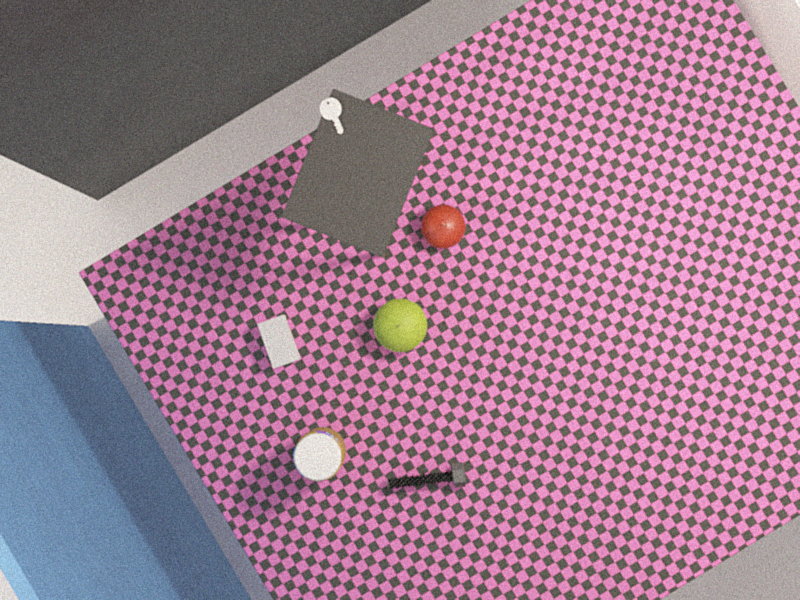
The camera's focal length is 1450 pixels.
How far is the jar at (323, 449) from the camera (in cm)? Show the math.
True span: about 7.7 cm
Edge pixels: (300, 473), (339, 434)
Apparent span = sqrt((339 - 300)^2 + (473 - 434)^2) = 55 px
Depth = focal length * true span / apparent span = 1450 * 7.7 / 55 = 203.0 cm
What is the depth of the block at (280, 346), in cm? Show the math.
True span: about 6.8 cm
Edge pixels: (271, 319), (286, 363)
Apparent span = sqrt((286 - 271)^2 + (363 - 319)^2) = 46 px
Depth = focal length * true span / apparent span = 1450 * 6.8 / 46 = 214.3 cm
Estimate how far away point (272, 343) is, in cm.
208.4
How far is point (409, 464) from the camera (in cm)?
211.2
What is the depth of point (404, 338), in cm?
205.0
